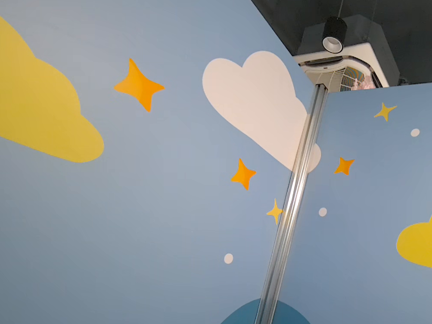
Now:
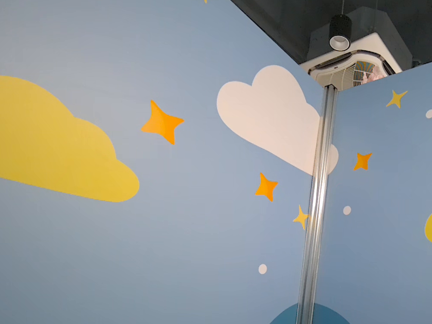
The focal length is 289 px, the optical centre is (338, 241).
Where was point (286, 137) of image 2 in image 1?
[271, 127]
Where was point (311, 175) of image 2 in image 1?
[290, 171]
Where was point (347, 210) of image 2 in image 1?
[323, 212]
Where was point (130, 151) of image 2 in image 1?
[98, 109]
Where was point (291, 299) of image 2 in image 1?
[254, 294]
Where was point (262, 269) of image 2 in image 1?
[227, 259]
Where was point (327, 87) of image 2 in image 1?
[318, 86]
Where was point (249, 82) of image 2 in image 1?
[239, 63]
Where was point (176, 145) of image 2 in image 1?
[152, 113]
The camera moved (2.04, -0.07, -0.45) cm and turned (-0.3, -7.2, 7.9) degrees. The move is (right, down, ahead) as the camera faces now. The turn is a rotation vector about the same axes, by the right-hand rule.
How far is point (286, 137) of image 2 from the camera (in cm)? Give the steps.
In image 1: (271, 127)
Lens distortion: small, but non-square pixels can throw off triangulation
Estimated depth ≈ 69.7 cm
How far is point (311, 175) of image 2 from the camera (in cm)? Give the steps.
In image 1: (290, 171)
Lens distortion: small, but non-square pixels can throw off triangulation
Estimated depth ≈ 76.3 cm
